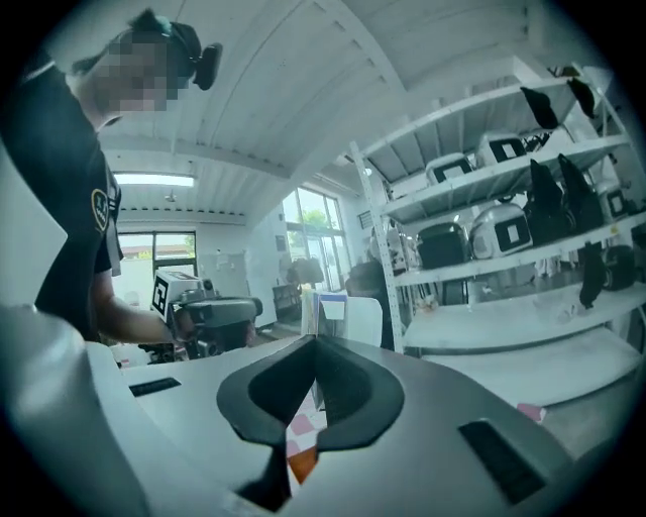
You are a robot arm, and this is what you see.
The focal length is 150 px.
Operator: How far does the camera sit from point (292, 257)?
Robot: Close to 455.8 centimetres.
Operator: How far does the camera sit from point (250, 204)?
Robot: Close to 317.2 centimetres.
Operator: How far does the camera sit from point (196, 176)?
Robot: Close to 179.2 centimetres.
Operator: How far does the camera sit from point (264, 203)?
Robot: Close to 297.7 centimetres.
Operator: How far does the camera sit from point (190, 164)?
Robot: Close to 151.8 centimetres.
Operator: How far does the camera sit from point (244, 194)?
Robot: Close to 270.8 centimetres.
